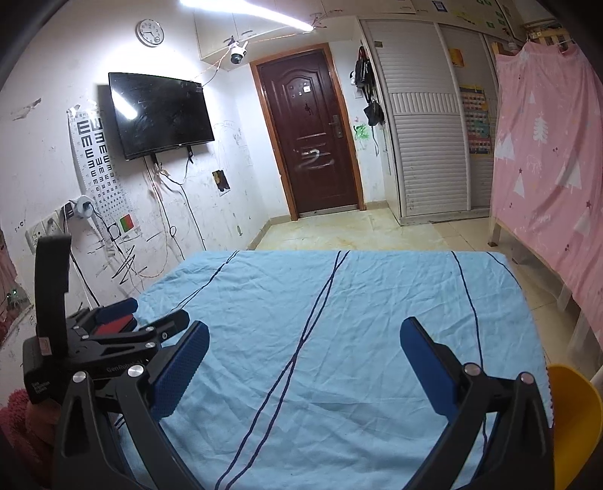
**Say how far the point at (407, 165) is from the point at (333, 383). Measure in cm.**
roughly 203.1 centimeters

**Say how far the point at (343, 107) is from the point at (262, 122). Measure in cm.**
roughly 91.8 centimeters

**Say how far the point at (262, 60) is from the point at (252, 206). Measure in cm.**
roughly 173.7 centimeters

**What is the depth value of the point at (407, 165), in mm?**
About 1757 millimeters.

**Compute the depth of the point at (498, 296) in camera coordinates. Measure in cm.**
I'd say 18.2 centimeters.

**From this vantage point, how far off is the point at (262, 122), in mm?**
2263 millimeters from the camera.

